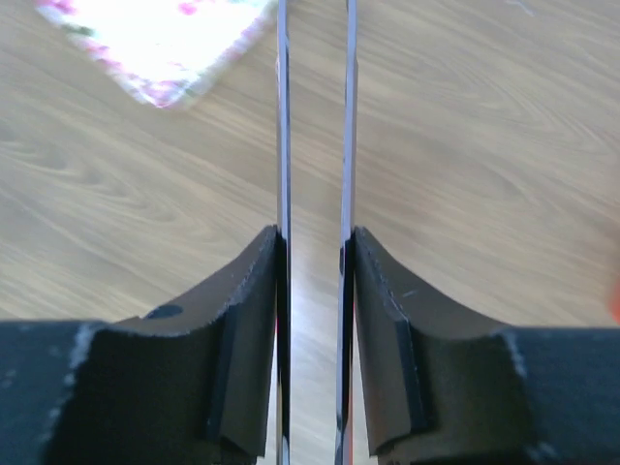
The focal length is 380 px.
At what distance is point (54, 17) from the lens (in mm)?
352

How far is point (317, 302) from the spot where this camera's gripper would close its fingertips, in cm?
17.9

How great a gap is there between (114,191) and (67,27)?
163 mm

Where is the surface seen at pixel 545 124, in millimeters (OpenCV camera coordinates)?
(203, -97, 329)

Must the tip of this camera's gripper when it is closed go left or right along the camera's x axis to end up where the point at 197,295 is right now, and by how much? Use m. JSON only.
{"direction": "left", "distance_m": 0.025}

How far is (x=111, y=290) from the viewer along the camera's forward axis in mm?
332

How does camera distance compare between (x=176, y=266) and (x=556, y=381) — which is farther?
(x=176, y=266)

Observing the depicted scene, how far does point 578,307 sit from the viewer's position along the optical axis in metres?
0.316

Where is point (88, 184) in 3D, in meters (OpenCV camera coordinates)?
(-0.205, -0.046, 0.340)

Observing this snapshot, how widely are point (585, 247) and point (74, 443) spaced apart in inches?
15.06

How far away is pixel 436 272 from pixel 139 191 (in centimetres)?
27.0

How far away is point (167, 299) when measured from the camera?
1.078 ft

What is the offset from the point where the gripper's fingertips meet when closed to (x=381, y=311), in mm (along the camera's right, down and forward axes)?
(15, -1, -70)

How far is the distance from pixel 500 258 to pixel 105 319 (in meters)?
0.347

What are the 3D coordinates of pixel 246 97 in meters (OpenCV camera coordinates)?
(-0.061, -0.124, 0.340)

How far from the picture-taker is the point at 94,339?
0.034m

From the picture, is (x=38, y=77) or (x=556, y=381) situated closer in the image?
(x=556, y=381)

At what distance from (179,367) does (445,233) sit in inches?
12.24

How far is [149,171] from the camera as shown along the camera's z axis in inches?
13.33

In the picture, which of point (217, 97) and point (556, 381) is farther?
point (217, 97)

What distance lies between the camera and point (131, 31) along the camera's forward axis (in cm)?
34.6

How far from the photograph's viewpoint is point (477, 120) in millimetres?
331

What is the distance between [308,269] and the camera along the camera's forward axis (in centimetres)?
32.7

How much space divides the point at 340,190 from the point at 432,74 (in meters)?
0.134

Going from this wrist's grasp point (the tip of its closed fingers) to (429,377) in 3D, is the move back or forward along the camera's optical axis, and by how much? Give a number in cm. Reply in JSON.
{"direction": "back", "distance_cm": 10.6}
